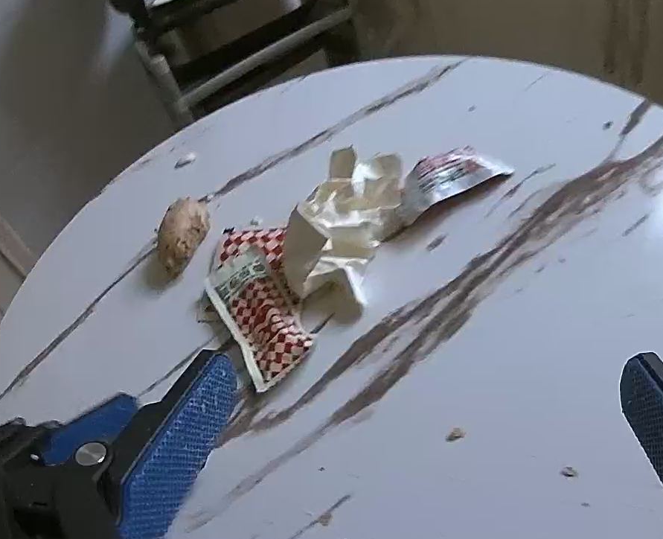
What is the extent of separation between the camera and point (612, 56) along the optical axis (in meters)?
0.524

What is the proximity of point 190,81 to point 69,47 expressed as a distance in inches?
15.05

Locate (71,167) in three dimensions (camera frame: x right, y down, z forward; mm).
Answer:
(-685, -238, 1030)

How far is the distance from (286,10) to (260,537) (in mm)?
896

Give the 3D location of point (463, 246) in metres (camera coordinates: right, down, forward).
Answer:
(0.067, -0.012, 0.227)

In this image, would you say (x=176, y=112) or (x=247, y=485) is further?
(x=176, y=112)

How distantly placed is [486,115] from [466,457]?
22.4 cm

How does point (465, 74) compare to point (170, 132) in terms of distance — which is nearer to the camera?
point (465, 74)

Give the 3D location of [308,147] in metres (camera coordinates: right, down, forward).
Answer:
(-0.018, -0.088, 0.326)

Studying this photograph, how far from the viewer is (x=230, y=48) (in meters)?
0.815

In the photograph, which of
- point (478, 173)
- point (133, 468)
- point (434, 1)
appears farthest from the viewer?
point (434, 1)

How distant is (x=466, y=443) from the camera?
0.167m

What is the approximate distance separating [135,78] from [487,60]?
0.961 m

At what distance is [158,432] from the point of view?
0.280 feet

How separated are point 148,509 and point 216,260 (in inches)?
8.34

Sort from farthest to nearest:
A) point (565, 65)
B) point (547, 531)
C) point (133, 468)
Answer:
point (565, 65) → point (547, 531) → point (133, 468)

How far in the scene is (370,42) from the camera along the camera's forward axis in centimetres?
97.7

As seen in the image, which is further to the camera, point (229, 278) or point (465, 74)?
point (465, 74)

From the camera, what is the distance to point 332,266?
0.224 meters

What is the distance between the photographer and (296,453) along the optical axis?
0.622 ft

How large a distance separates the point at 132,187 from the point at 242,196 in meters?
0.138

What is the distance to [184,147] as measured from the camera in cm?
39.2

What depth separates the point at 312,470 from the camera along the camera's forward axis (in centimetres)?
18.2
